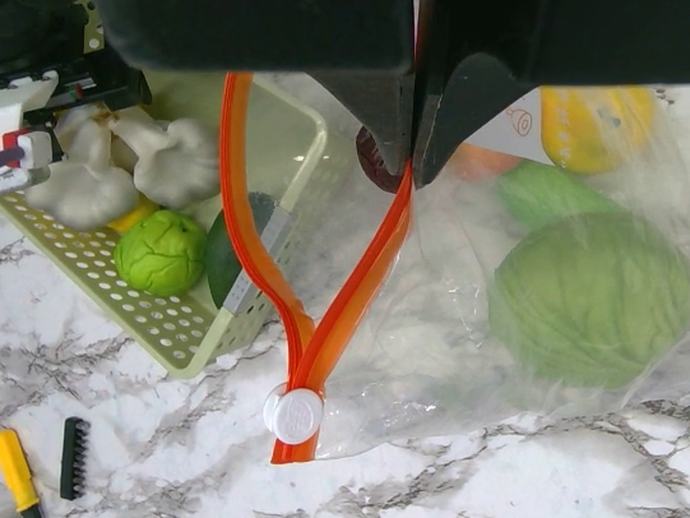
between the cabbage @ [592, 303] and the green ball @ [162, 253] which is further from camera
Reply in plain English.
Between the cabbage @ [592, 303] and the green ball @ [162, 253], the object deeper in the scene is the green ball.
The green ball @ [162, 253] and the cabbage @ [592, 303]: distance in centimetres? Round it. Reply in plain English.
From the green ball @ [162, 253] to the cabbage @ [592, 303] it is 31 centimetres.
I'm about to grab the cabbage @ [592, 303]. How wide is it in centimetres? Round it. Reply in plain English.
A gripper closing on the cabbage @ [592, 303] needs an opening of about 12 centimetres.
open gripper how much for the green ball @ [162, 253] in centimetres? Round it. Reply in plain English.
To fit around the green ball @ [162, 253], the fingers should spread 7 centimetres.
